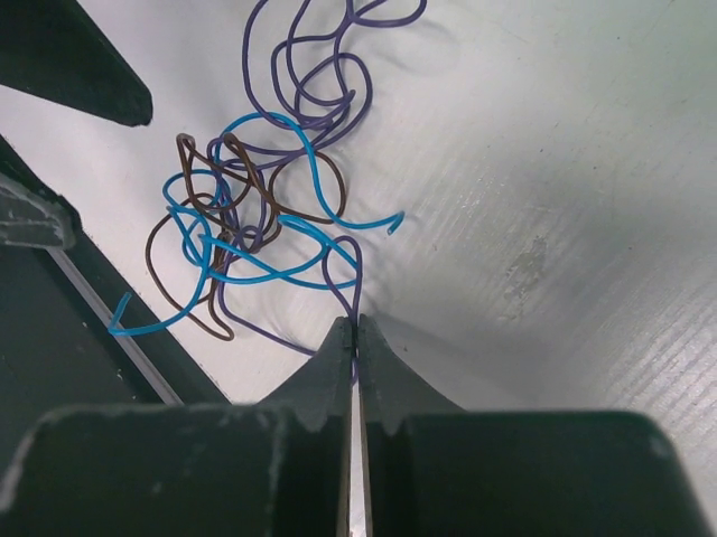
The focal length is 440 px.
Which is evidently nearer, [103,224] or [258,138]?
[258,138]

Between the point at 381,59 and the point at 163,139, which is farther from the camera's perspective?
the point at 163,139

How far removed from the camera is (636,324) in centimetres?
11.9

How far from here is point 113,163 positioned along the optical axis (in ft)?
0.751

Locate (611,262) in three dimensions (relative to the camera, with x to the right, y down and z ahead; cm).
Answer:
(7.1, -0.3, 12.2)

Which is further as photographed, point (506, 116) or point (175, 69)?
point (175, 69)

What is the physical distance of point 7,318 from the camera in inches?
10.48

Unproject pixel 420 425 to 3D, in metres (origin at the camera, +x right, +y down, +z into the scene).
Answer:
(0.005, 0.011, 0.033)

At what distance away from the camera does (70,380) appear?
23.5cm

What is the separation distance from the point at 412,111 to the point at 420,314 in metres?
0.071

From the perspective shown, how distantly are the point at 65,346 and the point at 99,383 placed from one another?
0.036 metres

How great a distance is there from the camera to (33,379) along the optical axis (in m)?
0.252

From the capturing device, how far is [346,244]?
16.2 centimetres

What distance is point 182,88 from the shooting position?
0.206 m

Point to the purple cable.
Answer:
[325,106]

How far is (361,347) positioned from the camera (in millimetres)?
114

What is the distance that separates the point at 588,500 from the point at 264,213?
0.162 meters

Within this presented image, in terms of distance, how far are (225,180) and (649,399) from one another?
0.558ft
